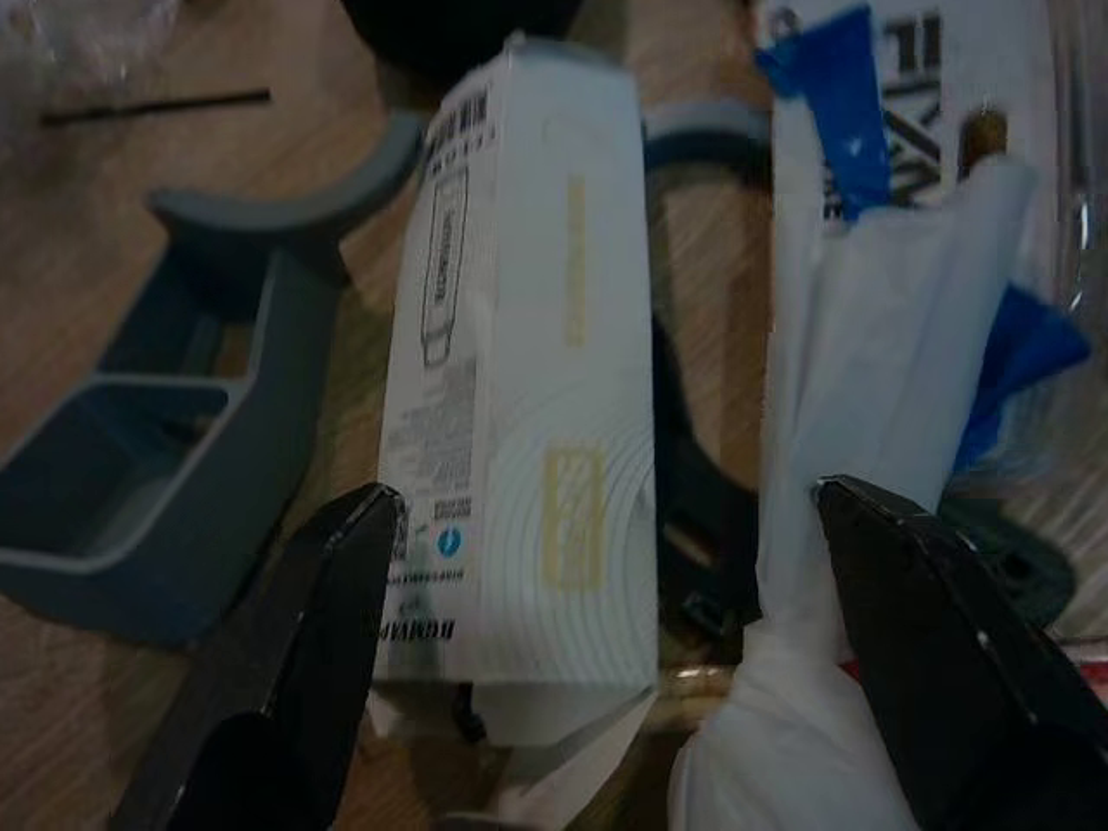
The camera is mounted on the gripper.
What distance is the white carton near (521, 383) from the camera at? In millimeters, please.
122 mm
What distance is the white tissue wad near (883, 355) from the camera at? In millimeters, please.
111 mm
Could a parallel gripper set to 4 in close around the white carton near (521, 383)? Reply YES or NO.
YES
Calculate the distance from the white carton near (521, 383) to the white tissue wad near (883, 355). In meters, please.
0.060 m
